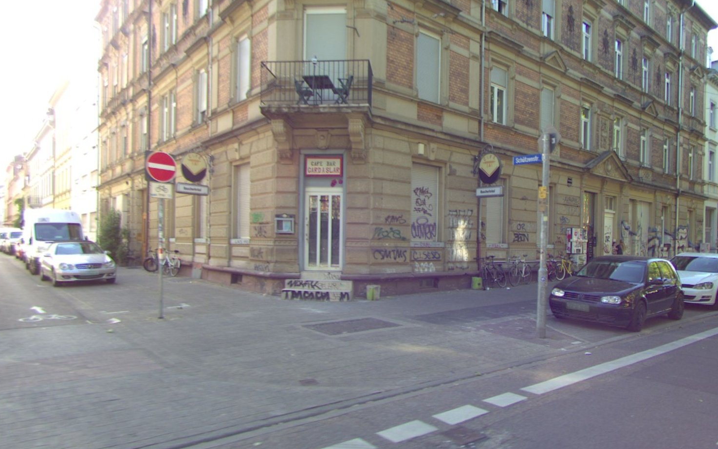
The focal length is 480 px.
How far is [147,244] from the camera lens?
75.9ft

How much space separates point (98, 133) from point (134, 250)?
11.7 m

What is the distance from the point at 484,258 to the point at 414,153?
14.3 ft

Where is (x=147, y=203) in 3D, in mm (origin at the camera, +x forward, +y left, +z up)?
(23168, 9824, 929)

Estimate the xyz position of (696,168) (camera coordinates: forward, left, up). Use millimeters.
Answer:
(28944, -20828, 3344)

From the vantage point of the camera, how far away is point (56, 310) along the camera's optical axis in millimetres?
10285

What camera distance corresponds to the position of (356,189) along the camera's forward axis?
12891 mm

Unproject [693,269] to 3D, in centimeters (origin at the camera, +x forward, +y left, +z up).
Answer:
(1305, -938, -119)

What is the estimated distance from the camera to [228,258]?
1558 cm

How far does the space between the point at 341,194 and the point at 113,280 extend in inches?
360

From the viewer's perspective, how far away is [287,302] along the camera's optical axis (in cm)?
1171

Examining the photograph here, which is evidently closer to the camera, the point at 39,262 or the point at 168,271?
the point at 39,262

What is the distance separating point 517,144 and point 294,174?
8.57 metres

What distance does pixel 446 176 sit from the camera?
14777 millimetres

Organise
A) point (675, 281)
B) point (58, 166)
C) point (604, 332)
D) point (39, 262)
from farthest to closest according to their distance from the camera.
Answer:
point (58, 166) > point (39, 262) > point (675, 281) > point (604, 332)

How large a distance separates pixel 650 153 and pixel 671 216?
14.8ft

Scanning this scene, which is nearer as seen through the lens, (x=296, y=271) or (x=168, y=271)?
(x=296, y=271)

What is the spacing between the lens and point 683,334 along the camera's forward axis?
8.45 metres

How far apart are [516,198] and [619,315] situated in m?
8.71

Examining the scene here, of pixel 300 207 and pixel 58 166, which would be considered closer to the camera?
pixel 300 207

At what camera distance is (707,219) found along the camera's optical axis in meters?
30.0

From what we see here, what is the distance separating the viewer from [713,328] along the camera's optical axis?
9251mm

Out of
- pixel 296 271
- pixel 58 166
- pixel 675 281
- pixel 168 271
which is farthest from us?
pixel 58 166
